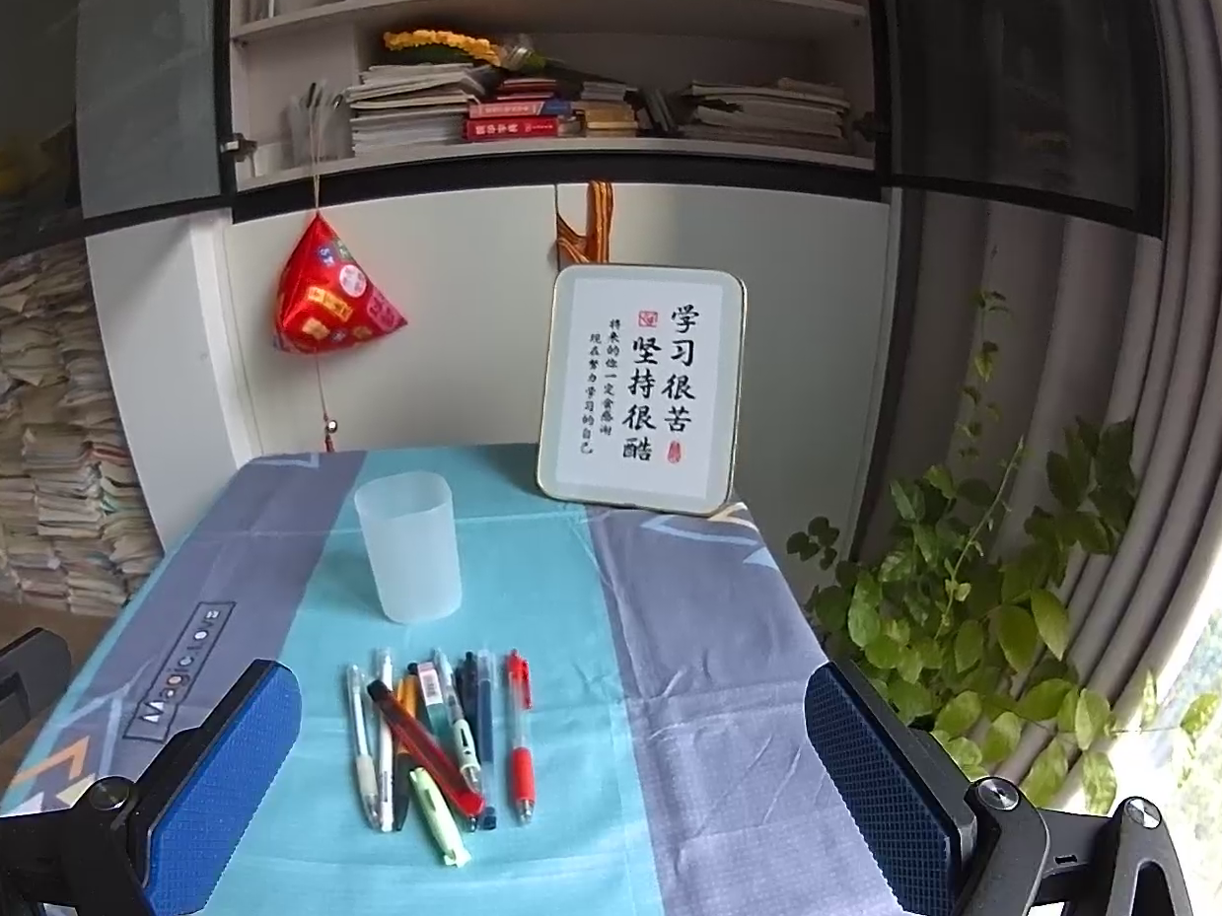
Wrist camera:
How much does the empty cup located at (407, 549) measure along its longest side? about 11.7 centimetres
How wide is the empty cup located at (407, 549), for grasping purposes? about 6.7 centimetres
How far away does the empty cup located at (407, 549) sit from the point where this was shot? about 42.2 centimetres
